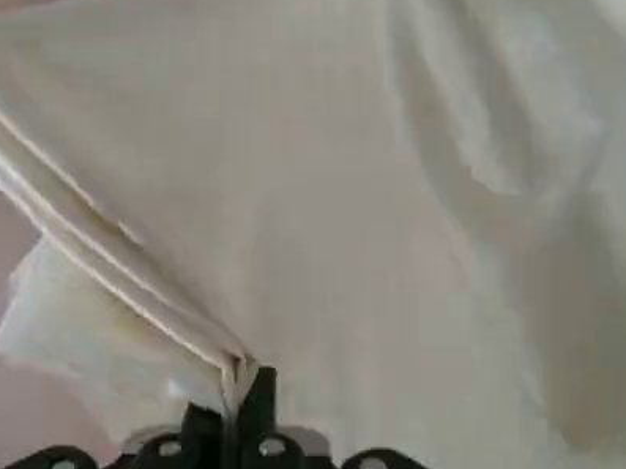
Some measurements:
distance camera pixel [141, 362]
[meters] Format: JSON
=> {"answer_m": 0.149}
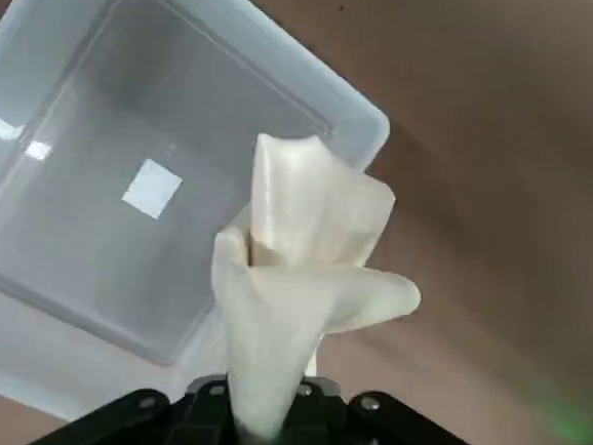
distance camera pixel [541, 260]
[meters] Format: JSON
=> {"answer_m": 0.479}
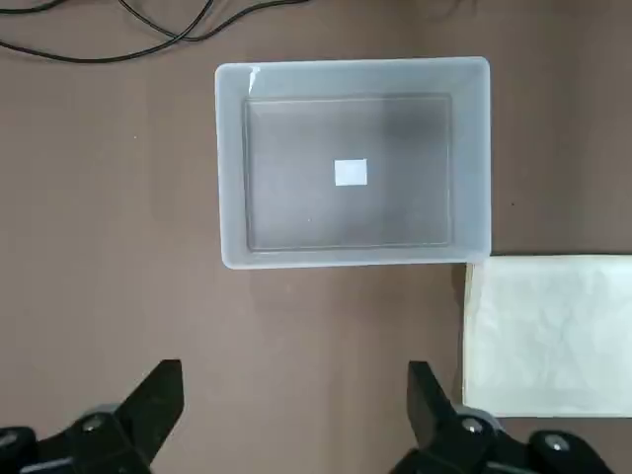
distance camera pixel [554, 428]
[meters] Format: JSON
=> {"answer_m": 0.570}
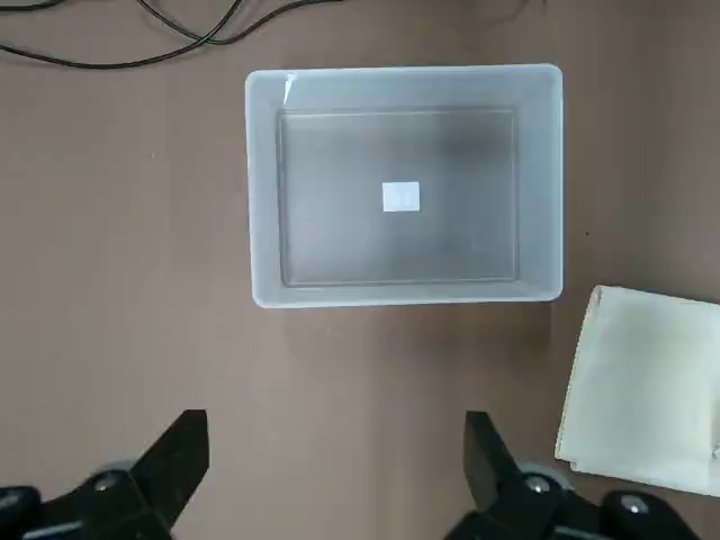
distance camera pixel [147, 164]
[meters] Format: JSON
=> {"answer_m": 0.544}
